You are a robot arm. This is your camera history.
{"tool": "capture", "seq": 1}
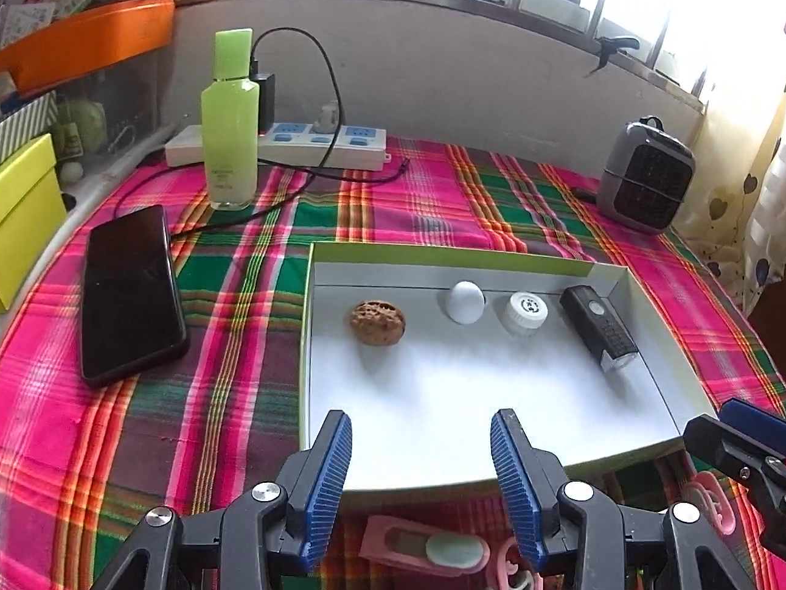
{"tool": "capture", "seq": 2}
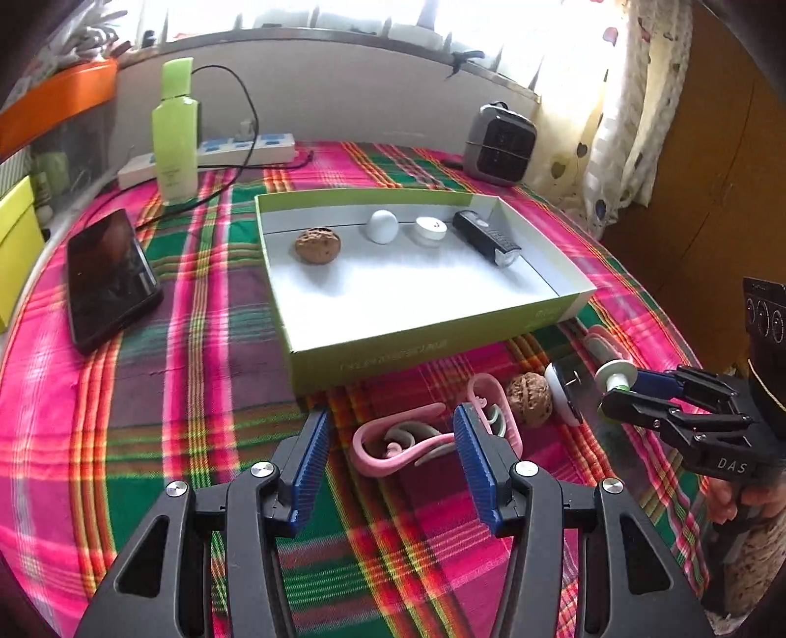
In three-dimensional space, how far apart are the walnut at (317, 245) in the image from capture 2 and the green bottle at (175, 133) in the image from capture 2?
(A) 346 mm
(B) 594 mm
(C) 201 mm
C
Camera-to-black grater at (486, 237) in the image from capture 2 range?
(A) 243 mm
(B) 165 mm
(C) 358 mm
A
